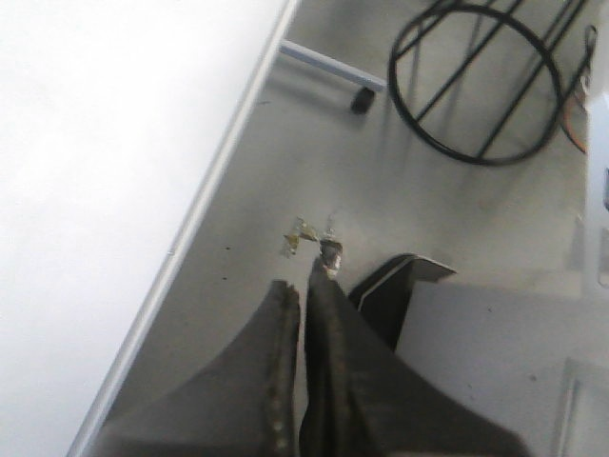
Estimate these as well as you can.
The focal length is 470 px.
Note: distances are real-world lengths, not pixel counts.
- If I drew a straight line from the spot at pixel column 39, row 87 to the spot at pixel column 463, row 306, how long would it be? Round it. Reply in plain English.
- The distance separating the spot at pixel column 39, row 87 and the spot at pixel column 463, row 306 is roughly 65 cm.
- The spot at pixel column 463, row 306 — depth? Round it. Reply in plain English.
- As far as I can tell, the spot at pixel column 463, row 306 is 73 cm from the camera.
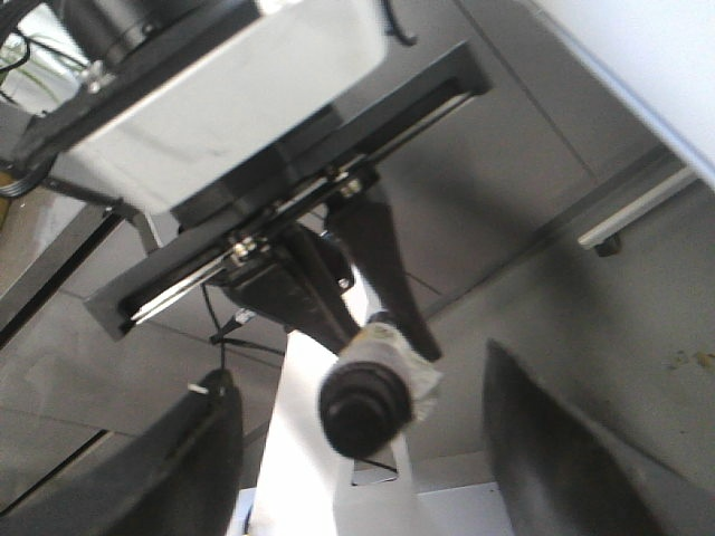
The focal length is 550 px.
- If I drew a straight line from the spot at pixel column 594, row 433 to the spot at pixel column 97, row 159, how long would it be? Round it. Reply in plain English.
- The distance separating the spot at pixel column 594, row 433 and the spot at pixel column 97, row 159 is roughly 10 cm.
- The spot at pixel column 97, row 159 — depth? Round it. Reply in plain English.
- As far as I can tell, the spot at pixel column 97, row 159 is 11 cm from the camera.
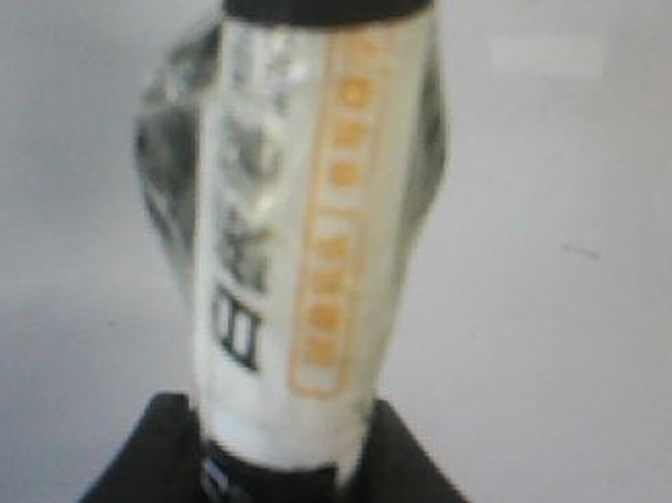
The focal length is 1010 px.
- If I drew a straight line from the spot at pixel column 428, row 362 to the spot at pixel column 196, row 444, how long would it be? Round it. Reply in plain English.
- The distance separating the spot at pixel column 428, row 362 and the spot at pixel column 196, row 444 is roughly 9 cm.
- The spot at pixel column 381, row 79 — depth? Round it. Reply in plain English.
- As far as I can tell, the spot at pixel column 381, row 79 is 8 cm from the camera.
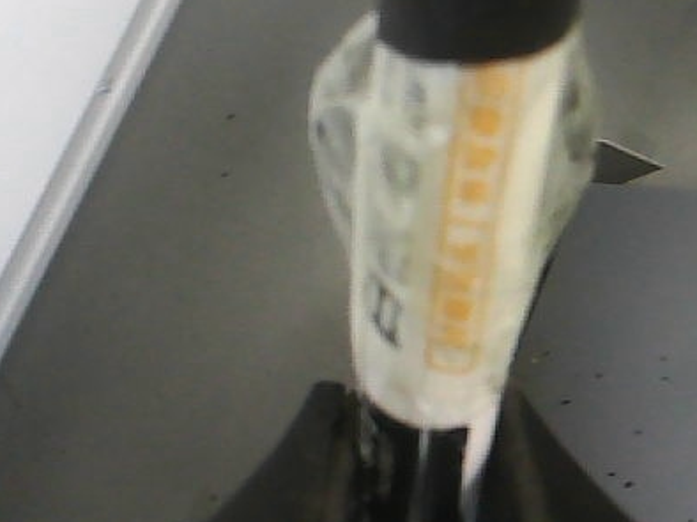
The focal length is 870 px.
- If I drew a straight line from the spot at pixel column 393, row 156 to the spot at pixel column 574, row 499, how long would it be? Round it. Reply in plain English.
- The distance separating the spot at pixel column 393, row 156 and the spot at pixel column 574, row 499 is roughly 4 cm.
- The spot at pixel column 239, row 170 — depth? Round it. Reply in plain English.
- As far as I can tell, the spot at pixel column 239, row 170 is 104 cm from the camera.
